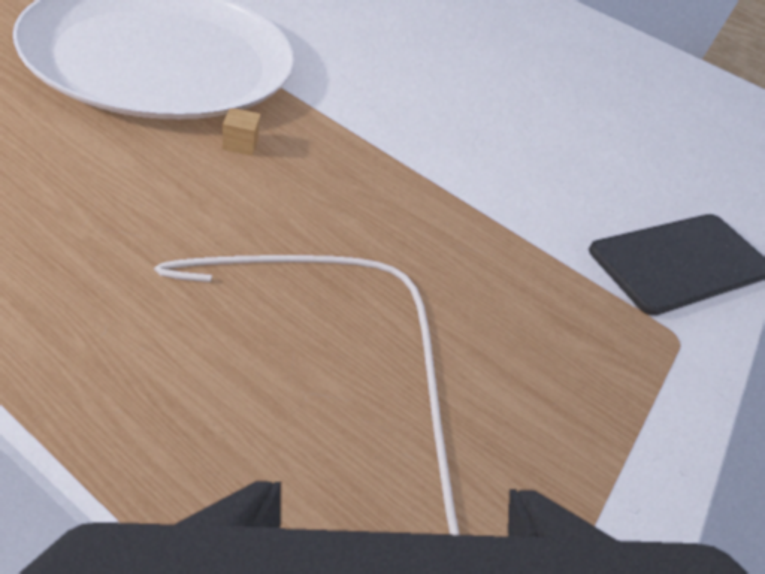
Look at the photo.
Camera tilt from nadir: 44 deg
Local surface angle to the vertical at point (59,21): 70 deg
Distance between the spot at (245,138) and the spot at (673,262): 13.0 inches
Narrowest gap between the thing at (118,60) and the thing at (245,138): 0.2 inches
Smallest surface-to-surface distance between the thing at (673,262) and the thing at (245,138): 10.2 inches
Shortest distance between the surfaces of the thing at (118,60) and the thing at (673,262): 10.8 inches
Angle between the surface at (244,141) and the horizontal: 90 deg
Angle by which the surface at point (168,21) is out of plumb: 90 deg
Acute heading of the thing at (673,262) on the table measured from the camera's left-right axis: 27 deg
